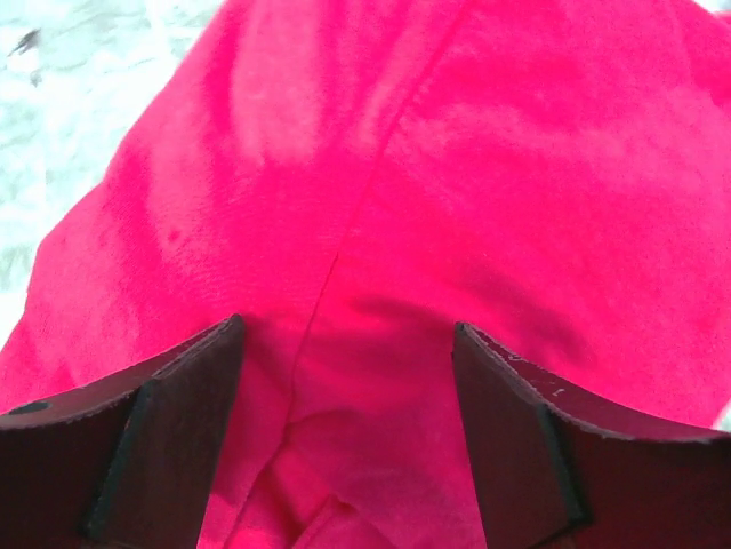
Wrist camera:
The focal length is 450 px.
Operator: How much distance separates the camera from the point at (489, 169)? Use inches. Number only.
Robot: 6.1
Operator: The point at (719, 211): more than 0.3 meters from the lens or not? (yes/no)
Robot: no
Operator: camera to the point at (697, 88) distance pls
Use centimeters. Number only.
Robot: 16.7
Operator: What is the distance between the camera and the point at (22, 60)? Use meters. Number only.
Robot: 0.149
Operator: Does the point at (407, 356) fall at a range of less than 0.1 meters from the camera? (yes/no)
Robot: no
